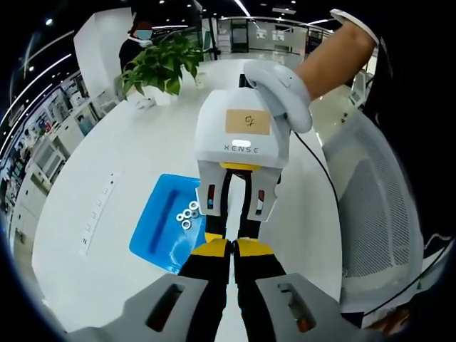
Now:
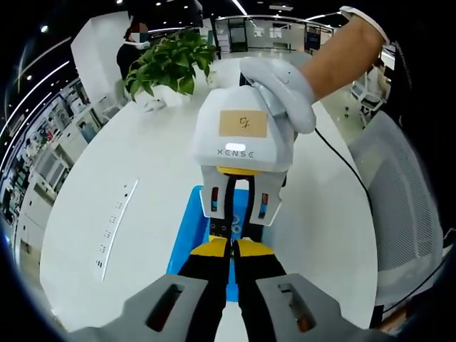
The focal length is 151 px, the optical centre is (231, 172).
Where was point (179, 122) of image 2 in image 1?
[164, 121]
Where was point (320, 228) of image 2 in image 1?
[275, 224]
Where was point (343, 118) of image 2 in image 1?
[339, 123]
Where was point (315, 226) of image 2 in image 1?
[271, 222]
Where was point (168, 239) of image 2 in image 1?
hidden
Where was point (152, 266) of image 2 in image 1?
[124, 244]
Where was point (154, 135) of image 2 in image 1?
[141, 131]
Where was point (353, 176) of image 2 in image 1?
[323, 176]
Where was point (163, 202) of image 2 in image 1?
[140, 190]
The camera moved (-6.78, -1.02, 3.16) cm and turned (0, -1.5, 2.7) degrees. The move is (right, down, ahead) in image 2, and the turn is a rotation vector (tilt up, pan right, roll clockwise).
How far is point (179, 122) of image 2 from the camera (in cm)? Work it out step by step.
Same point in image 1: (164, 121)
Lens distortion: too large to triangulate
Depth by eye ≈ 49.4 cm
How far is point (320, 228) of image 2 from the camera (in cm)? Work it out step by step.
Same point in image 1: (275, 224)
Lens distortion: too large to triangulate
Depth by eye ≈ 22.7 cm
